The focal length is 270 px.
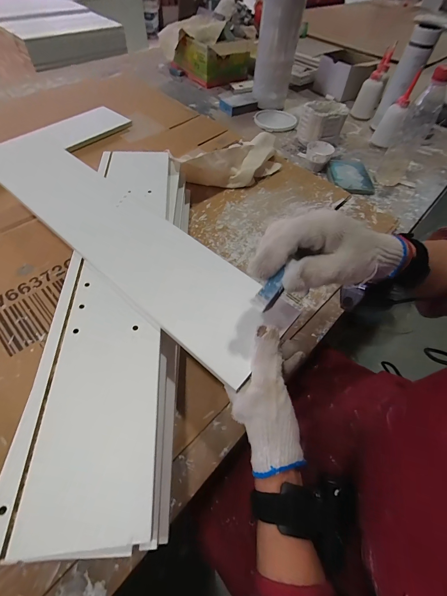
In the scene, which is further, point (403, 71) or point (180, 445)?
point (403, 71)

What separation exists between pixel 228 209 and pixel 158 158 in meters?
0.164

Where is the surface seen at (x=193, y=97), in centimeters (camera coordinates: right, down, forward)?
(-9.6, -63.4, 85.3)

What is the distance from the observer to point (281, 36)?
0.721 metres

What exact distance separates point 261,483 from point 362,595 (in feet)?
0.390

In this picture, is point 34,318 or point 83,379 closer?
point 83,379

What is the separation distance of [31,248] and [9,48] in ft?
5.679

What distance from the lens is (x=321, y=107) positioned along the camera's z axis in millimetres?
732

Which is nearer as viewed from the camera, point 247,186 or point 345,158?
point 247,186

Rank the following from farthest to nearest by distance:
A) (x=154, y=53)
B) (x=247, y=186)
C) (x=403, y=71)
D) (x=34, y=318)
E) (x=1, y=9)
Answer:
(x=1, y=9), (x=154, y=53), (x=403, y=71), (x=247, y=186), (x=34, y=318)

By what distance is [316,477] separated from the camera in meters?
0.283

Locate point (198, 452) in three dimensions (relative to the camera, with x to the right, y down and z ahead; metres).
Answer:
(-0.029, 0.183, 0.320)

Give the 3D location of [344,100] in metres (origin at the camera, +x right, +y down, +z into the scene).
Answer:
(0.433, -0.708, 0.967)

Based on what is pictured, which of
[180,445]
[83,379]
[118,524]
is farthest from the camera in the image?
[180,445]

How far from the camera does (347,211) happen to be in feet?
1.885

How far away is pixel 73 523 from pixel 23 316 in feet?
0.976

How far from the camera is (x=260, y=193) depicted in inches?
23.69

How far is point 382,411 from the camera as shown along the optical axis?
0.274 metres

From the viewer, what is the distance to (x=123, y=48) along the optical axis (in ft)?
4.840

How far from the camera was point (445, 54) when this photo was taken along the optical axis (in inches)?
54.33

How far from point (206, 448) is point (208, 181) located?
19.94 inches

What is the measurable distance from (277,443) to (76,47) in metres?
1.904

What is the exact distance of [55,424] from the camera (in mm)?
248
